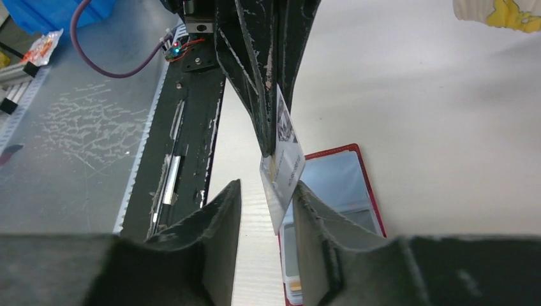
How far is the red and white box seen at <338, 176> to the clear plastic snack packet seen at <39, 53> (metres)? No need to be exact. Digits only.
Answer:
0.78
